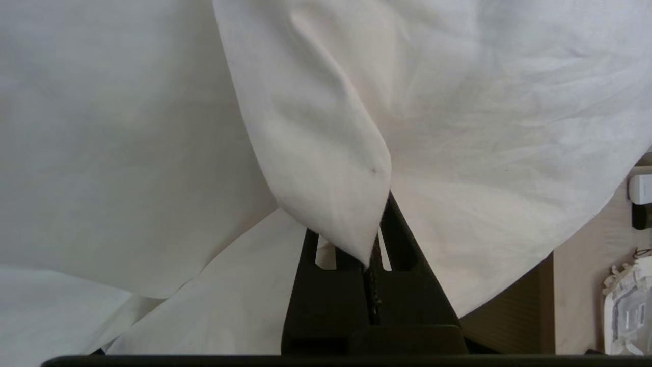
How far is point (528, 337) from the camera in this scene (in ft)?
1.522

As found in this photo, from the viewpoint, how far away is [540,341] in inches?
17.45

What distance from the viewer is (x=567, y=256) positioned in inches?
17.57

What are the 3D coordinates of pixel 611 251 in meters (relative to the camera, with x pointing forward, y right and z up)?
(0.522, 0.456, -0.105)

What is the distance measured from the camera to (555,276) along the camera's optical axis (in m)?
0.425

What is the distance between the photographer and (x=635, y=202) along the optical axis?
1.822 feet

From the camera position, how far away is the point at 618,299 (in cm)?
49.3

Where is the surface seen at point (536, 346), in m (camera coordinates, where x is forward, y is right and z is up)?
(0.449, 0.288, -0.221)

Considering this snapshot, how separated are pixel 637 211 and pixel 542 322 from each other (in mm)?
314

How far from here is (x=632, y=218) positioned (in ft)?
1.871

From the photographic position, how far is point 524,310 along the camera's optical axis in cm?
46.8

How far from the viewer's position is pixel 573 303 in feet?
1.470

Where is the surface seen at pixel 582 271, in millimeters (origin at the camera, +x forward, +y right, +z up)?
(467, 367, -124)
